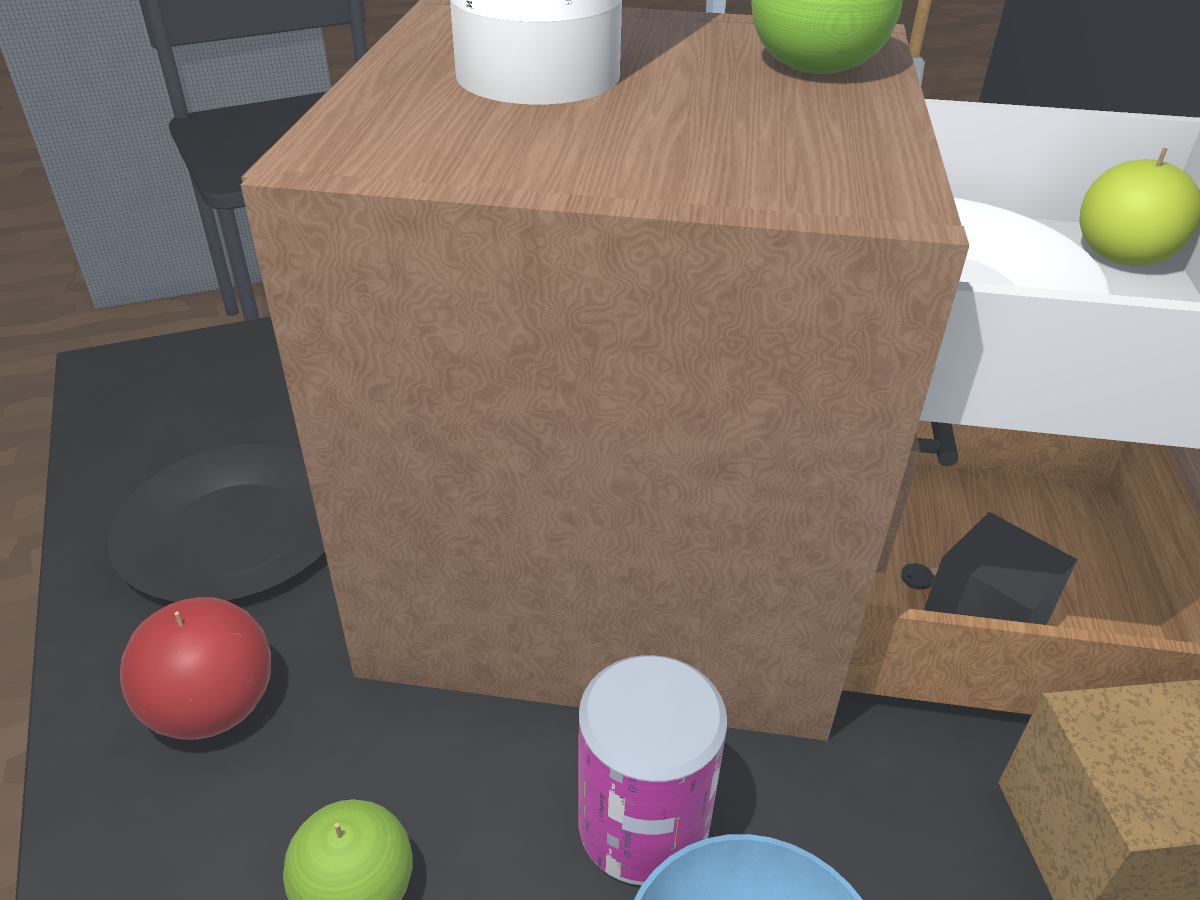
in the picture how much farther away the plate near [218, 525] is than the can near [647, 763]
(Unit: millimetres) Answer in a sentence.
With the can near [647, 763] set to zero depth, the plate near [218, 525] sits at 268 mm.
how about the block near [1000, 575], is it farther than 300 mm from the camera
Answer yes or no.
Yes
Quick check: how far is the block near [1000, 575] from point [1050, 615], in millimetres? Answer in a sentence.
The direct distance between the block near [1000, 575] and point [1050, 615] works out to 74 mm.
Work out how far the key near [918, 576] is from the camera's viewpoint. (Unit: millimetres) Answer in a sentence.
The key near [918, 576] has a depth from the camera of 680 mm.
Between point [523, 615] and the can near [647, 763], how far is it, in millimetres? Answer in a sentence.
The segment joining the can near [647, 763] and point [523, 615] has a length of 135 mm.
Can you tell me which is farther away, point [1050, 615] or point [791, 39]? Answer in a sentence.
Of point [1050, 615] and point [791, 39], the camera is farther from point [1050, 615].
